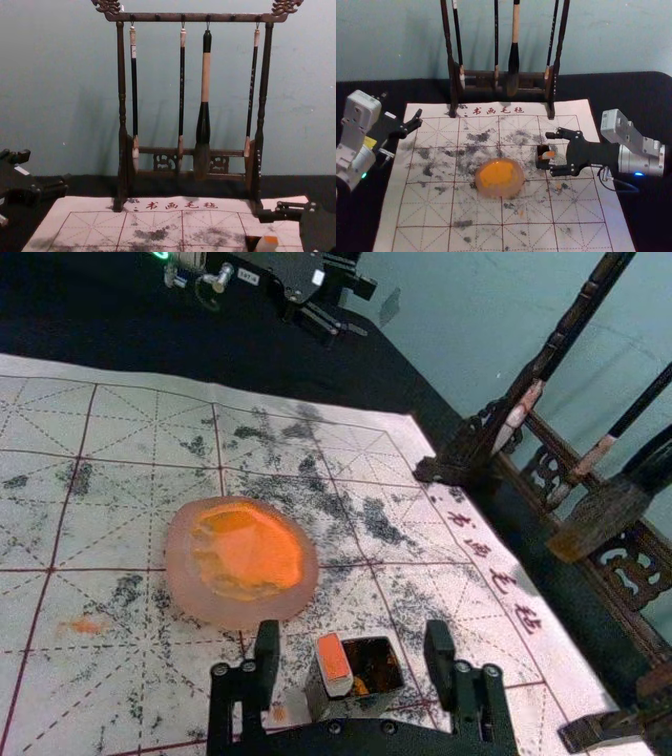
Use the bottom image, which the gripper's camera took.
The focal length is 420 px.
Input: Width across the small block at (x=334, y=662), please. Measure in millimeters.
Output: 12 mm
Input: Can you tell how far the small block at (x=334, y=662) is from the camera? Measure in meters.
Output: 0.174 m
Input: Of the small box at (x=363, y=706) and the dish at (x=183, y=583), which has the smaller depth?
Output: The small box
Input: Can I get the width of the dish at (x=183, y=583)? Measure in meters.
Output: 0.095 m
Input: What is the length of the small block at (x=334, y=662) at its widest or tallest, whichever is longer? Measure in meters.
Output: 0.026 m
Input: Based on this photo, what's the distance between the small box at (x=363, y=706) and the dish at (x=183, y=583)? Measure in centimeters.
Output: 11.6 cm
